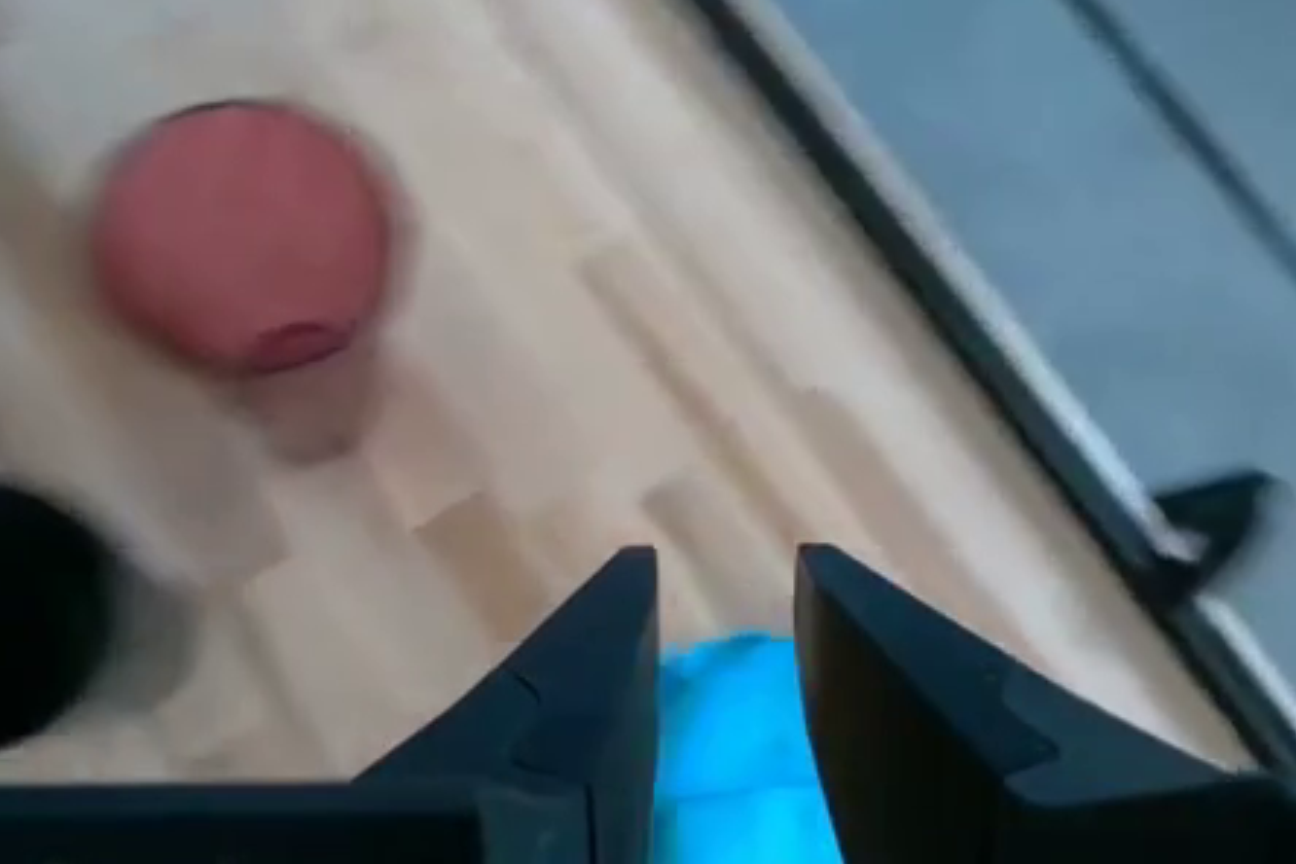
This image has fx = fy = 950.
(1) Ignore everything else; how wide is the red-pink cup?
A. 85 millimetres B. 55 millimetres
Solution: A
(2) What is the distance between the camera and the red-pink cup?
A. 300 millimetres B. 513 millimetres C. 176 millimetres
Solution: A
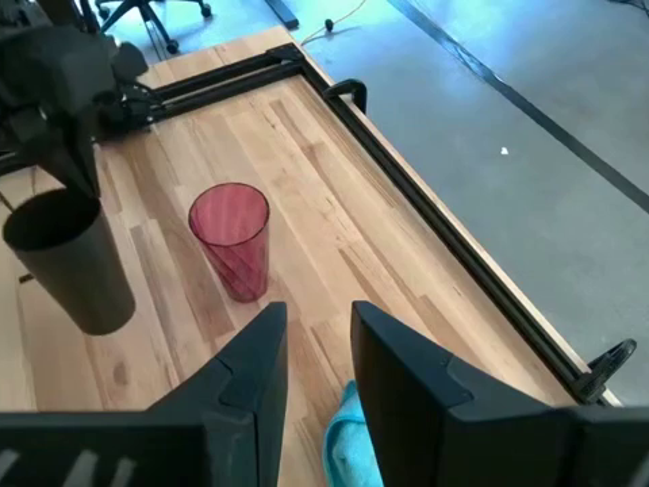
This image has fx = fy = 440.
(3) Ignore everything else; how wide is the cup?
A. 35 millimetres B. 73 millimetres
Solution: B
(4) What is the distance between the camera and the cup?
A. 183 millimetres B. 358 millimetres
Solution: B
